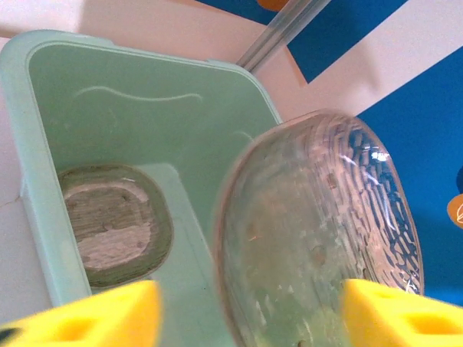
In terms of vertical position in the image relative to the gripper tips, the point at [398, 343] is further down.
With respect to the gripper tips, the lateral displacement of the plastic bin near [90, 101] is 14.0 cm to the left.
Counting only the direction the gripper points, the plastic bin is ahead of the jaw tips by 20.0 cm.
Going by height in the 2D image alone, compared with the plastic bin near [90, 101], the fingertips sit lower.
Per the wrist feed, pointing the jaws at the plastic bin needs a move up.
